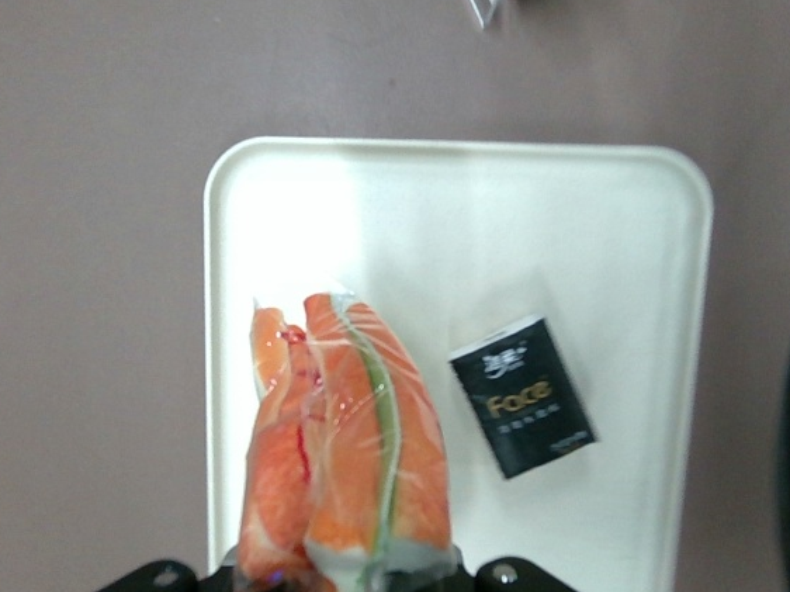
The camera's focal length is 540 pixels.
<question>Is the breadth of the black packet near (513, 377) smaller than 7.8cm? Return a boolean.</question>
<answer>True</answer>
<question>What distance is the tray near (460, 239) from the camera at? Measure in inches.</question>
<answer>11.6in</answer>
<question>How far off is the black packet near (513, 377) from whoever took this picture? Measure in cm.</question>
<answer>27.5cm</answer>
